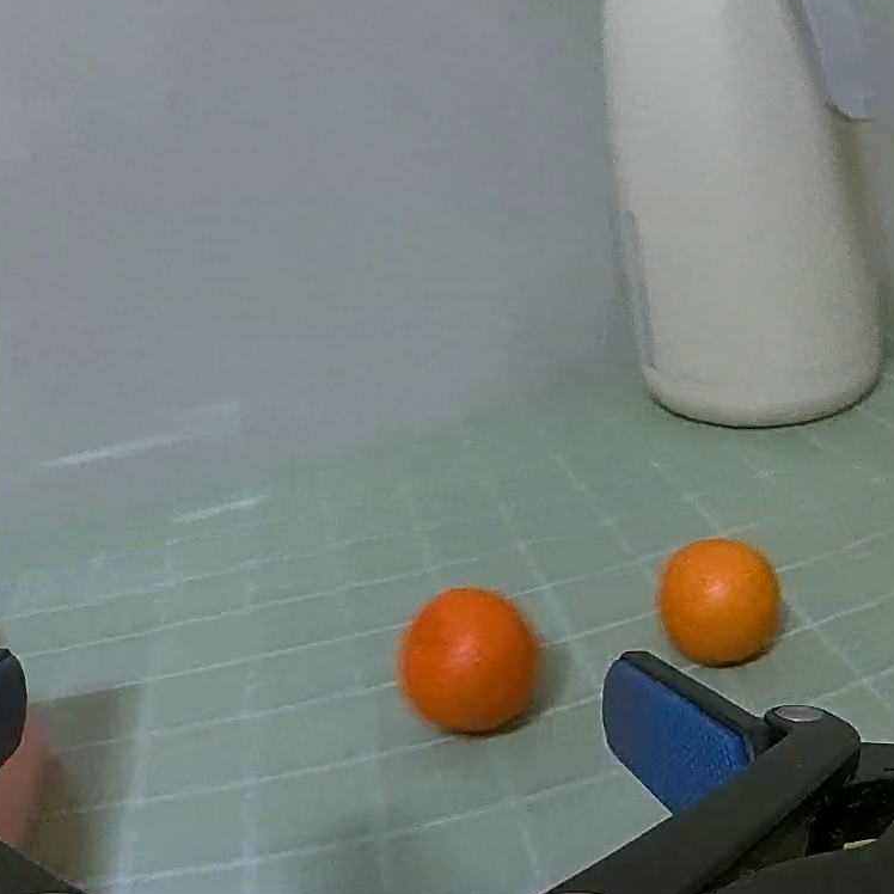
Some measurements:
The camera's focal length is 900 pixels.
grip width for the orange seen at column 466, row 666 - 1.5 in
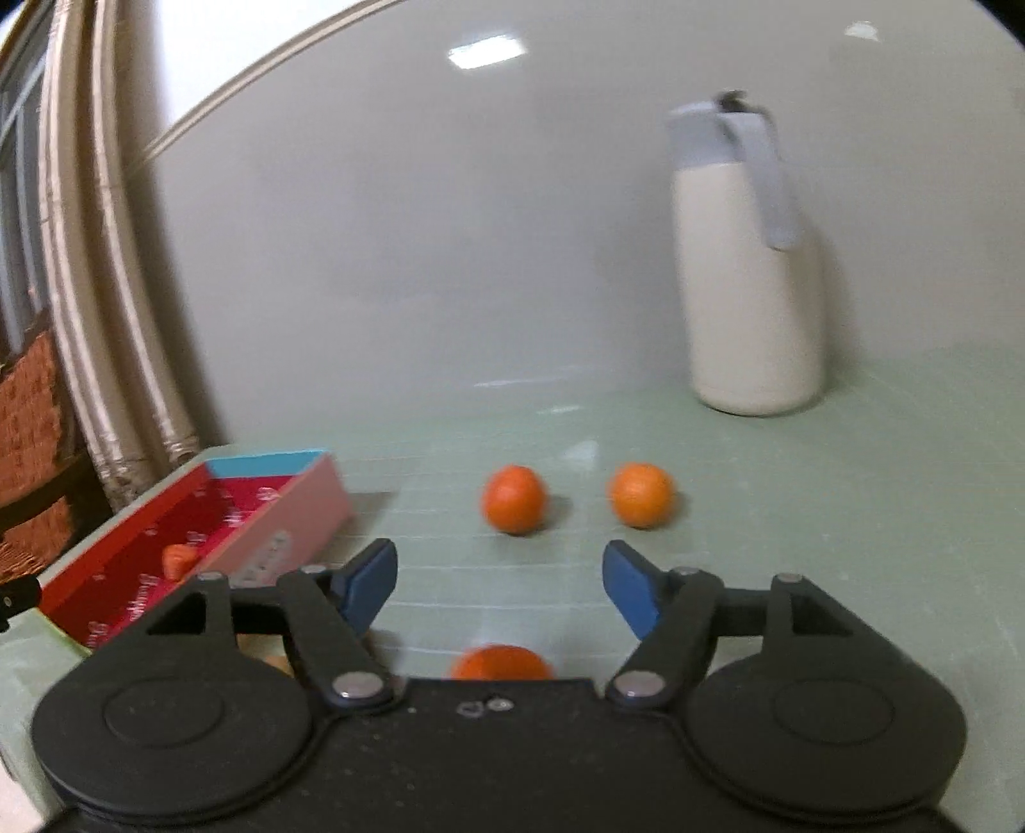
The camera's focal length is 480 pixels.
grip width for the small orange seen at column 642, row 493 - 1.5 in
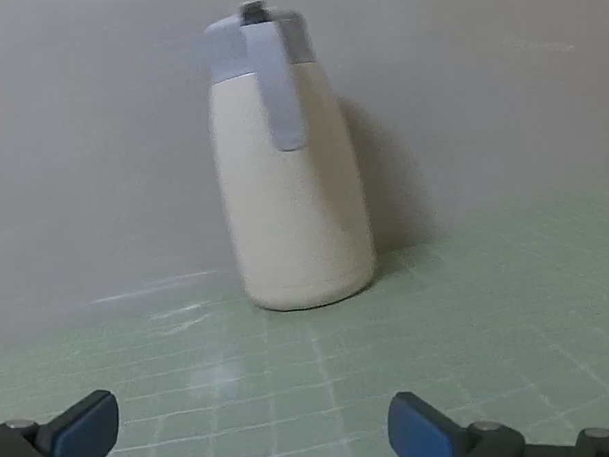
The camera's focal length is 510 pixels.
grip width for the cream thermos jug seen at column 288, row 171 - 4.6 in
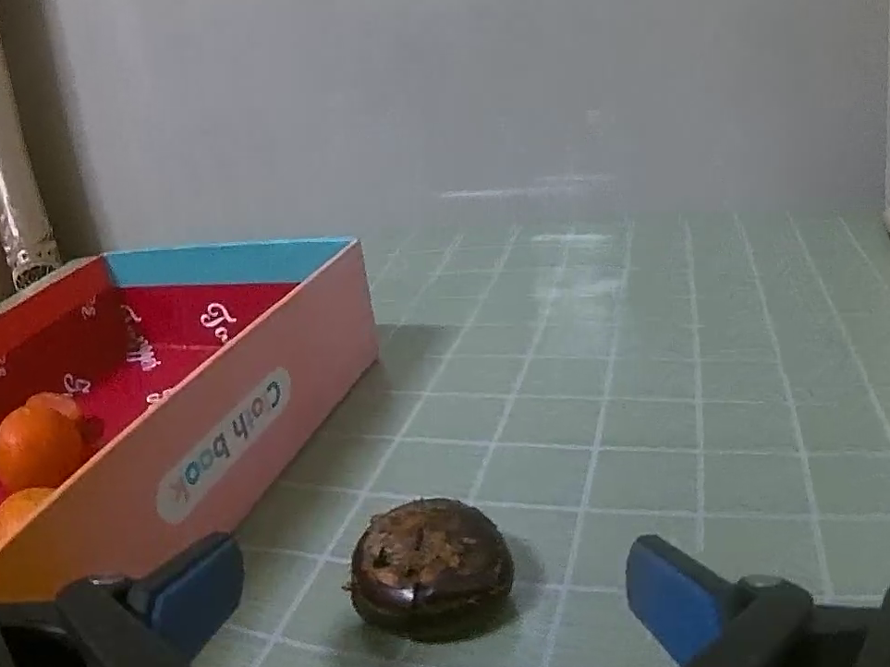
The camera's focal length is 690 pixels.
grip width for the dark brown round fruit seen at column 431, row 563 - 1.6 in
